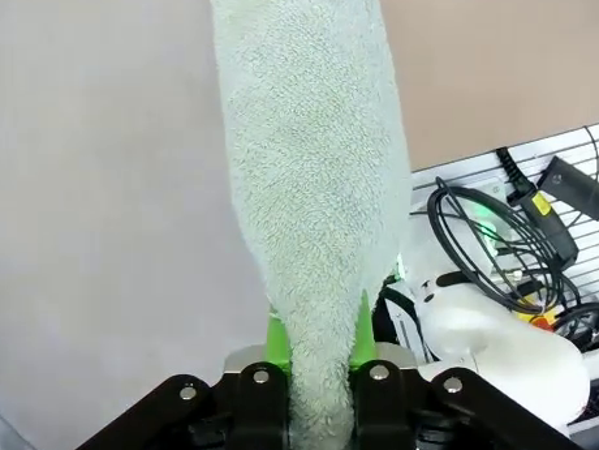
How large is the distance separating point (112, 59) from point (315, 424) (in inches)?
60.48

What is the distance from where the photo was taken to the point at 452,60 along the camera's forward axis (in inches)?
19.17

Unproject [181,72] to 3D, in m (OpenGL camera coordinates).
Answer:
(-0.374, 0.477, -1.405)

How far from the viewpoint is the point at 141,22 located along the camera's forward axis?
52.31 inches

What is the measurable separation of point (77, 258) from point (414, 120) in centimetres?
174.3

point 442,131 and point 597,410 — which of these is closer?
point 442,131

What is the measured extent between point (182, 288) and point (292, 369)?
5.963 feet

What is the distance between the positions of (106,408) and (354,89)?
111.09 inches

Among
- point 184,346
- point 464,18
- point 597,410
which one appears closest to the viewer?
point 464,18

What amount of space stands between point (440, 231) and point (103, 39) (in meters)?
1.289

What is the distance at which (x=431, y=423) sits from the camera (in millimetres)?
109

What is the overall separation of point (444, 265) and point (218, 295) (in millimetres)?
1351

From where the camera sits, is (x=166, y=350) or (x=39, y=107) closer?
(x=39, y=107)

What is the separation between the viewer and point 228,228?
66.53 inches

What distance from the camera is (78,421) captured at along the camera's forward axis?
2.624 meters

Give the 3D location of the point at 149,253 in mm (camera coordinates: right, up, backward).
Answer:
(-593, -117, -1800)

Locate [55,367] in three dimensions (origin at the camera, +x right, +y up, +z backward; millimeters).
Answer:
(-1365, -811, -2327)

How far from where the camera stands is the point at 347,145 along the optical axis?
0.153 metres

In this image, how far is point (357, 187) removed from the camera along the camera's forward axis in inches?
5.97

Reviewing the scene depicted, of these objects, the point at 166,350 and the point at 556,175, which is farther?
the point at 166,350

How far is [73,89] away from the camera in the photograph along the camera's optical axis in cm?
146.9

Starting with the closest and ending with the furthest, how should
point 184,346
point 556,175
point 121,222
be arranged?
point 556,175
point 121,222
point 184,346

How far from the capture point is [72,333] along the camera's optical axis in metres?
2.140
